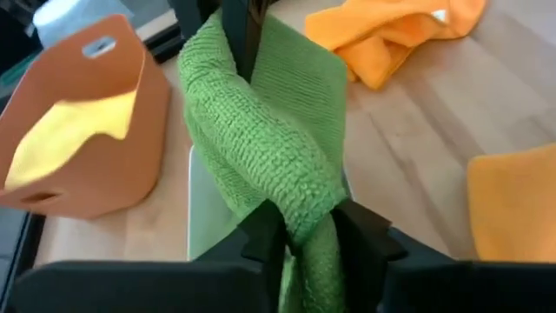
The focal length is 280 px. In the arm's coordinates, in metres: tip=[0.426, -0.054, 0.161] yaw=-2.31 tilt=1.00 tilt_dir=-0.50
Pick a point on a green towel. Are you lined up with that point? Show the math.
Green towel: at (306, 228)
Going straight down, the gripper lands at: (306, 208)
Offset right in the image ≈ 0.005 m
Offset up in the image ≈ -0.016 m
Image right, in the arm's axes = (cos(yaw), sin(yaw)) = (cos(-2.31), sin(-2.31)) = (-0.674, -0.739)
Image up, in the arm's axes = (-sin(yaw), cos(yaw)) = (0.739, -0.674)
Move = offset right × image right + offset up × image up = 0.005 × (-0.674, -0.739) + (-0.016) × (0.739, -0.674) = (-0.015, 0.007) m
New position = tip + move = (0.426, -0.054) + (-0.015, 0.007) = (0.411, -0.047) m
Distance to move = √((-0.015)² + 0.007²) = 0.017 m
Lined up (within 0.02 m)? 0.017 < 0.02, so yes
